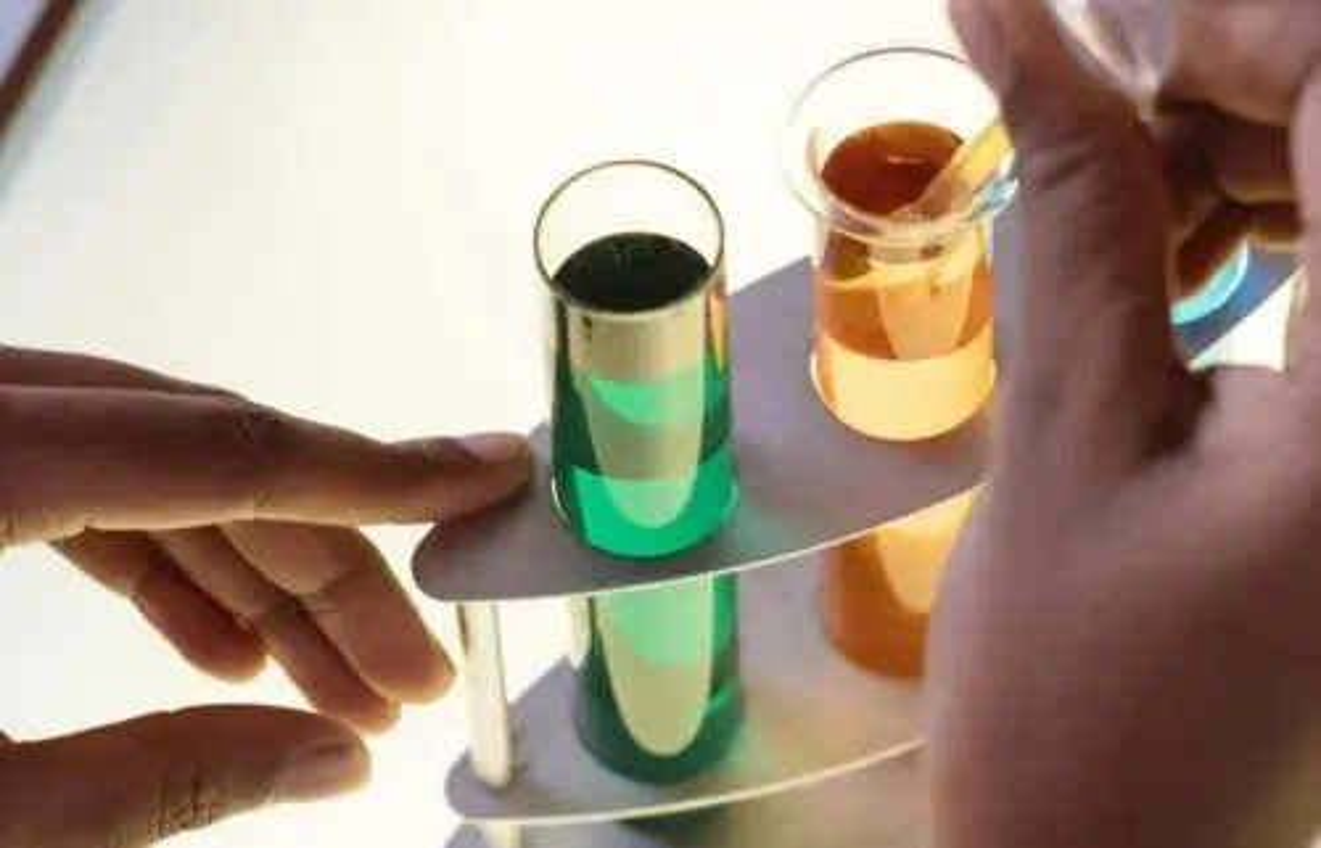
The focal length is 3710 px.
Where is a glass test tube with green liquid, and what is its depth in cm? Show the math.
Pixel: (643, 458)
Edges: (627, 162), (664, 780)
Size in the image = sqrt((664 - 627)^2 + (780 - 162)^2) = 619 px
Real size: about 8.3 cm
Distance = focal length * real size / size in the image = 3710 * 8.3 / 619 = 49.7 cm
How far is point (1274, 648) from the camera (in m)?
0.416
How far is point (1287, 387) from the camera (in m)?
0.422
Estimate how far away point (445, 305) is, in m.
0.644
